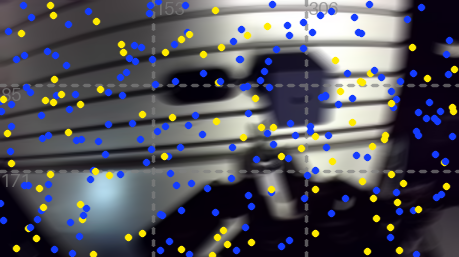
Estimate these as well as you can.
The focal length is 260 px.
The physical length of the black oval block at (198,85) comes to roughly 10.6 cm.
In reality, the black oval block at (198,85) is 4.5 cm wide.
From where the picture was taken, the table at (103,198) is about 47.6 cm away.
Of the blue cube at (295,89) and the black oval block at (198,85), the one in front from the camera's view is the blue cube.
